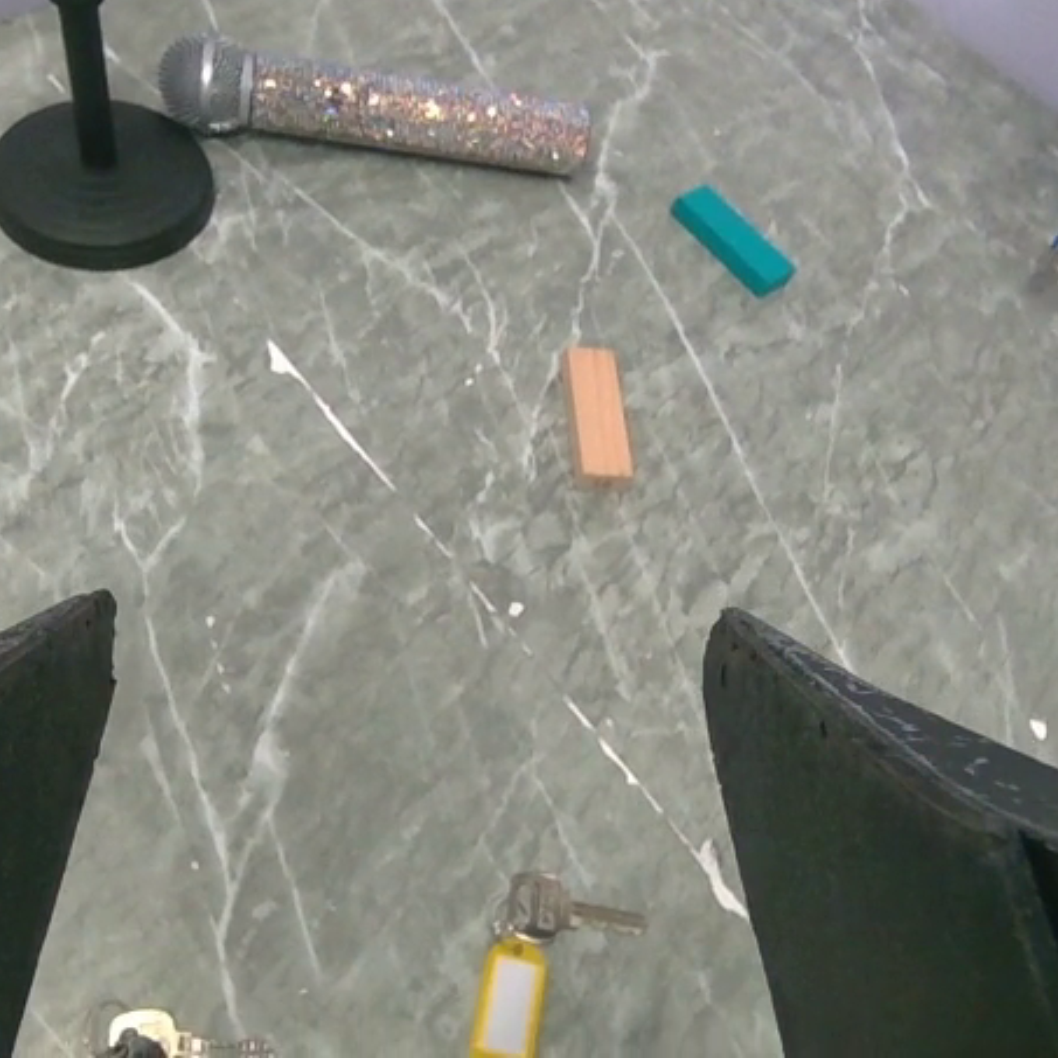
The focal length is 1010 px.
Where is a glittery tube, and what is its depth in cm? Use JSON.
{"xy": [316, 101], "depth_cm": 53.0}
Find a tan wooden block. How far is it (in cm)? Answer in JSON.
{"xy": [606, 468], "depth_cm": 46.5}
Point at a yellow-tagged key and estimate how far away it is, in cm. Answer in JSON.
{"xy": [514, 963], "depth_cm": 35.8}
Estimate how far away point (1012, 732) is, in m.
0.448
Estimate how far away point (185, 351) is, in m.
0.474
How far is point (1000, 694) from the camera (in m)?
0.458
